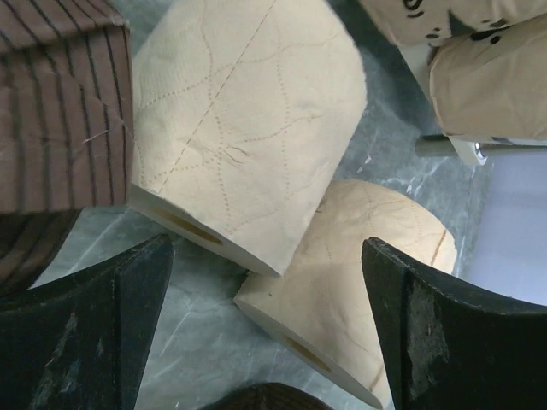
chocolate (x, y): Not found
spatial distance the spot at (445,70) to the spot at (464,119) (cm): 3.8
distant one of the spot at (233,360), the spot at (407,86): spot at (407,86)
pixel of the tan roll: (247,129)
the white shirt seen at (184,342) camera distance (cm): No white shirt in view
